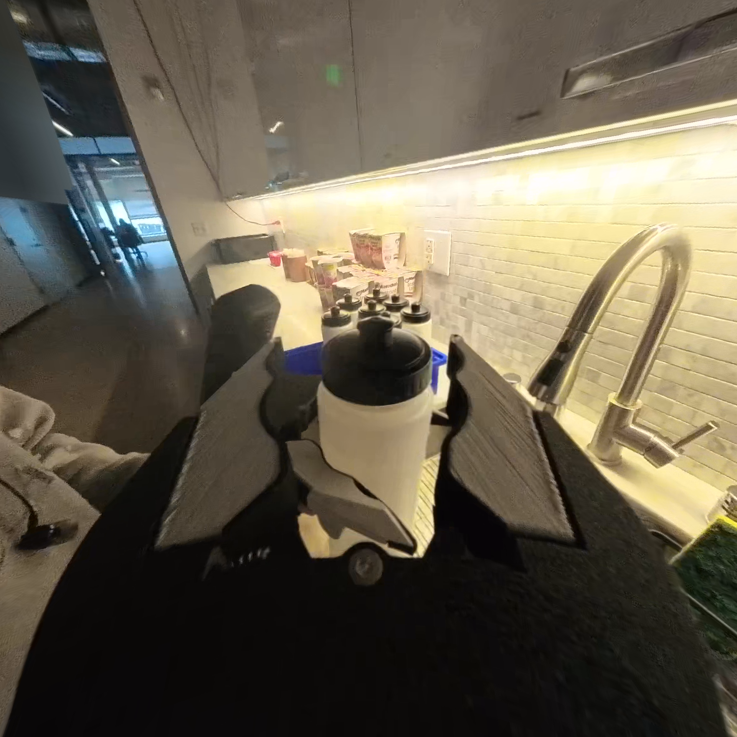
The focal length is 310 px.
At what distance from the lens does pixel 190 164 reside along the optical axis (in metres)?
2.551

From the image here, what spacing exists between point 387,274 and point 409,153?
557 millimetres

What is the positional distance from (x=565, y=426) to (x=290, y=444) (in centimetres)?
61.3

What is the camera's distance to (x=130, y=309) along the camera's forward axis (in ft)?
15.589

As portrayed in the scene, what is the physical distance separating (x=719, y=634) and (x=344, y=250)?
1491mm

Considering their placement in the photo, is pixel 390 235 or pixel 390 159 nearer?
pixel 390 159

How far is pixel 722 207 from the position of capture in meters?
0.391

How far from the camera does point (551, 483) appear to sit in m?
0.070

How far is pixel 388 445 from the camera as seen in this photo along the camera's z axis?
0.174 metres

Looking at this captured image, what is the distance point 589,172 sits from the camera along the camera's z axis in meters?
0.509

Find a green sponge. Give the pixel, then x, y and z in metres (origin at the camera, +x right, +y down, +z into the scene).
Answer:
(709, 566), at (0.431, 0.250, 0.390)

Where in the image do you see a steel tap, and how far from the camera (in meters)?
[648, 343], 0.435 meters

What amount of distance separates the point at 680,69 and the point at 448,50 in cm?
22.7

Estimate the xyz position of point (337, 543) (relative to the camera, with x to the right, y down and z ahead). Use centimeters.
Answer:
(-2.3, 12.7, 22.5)

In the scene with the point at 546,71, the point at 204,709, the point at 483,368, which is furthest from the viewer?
the point at 546,71

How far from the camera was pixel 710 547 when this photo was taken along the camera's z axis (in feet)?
1.282

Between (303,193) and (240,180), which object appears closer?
(303,193)

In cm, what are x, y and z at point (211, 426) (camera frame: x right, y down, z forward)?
(-4.3, 1.6, 8.4)

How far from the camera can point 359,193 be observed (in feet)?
3.945

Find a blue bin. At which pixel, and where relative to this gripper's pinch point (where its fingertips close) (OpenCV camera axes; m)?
(303, 359), offset (-0.170, -0.010, 0.658)
